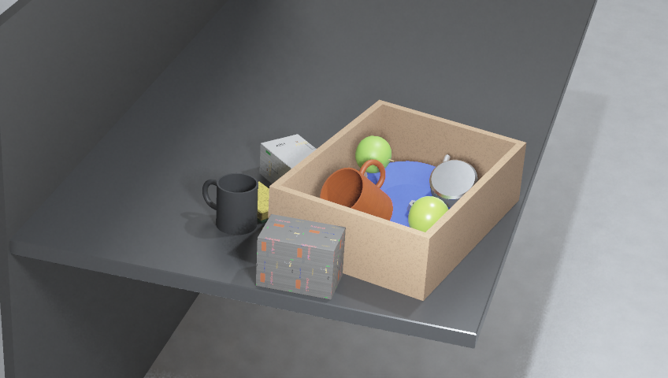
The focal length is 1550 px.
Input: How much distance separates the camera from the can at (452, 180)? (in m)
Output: I'd estimate 2.72 m.
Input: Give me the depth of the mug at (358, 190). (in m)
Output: It's roughly 2.70 m from the lens.
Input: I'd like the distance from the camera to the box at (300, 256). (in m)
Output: The camera is 2.51 m from the box at (300, 256).
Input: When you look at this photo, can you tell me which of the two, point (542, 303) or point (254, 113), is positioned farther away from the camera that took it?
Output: Point (542, 303) is more distant.
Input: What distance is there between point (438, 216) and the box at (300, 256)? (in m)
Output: Roughly 0.27 m.
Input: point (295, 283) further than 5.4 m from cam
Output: no
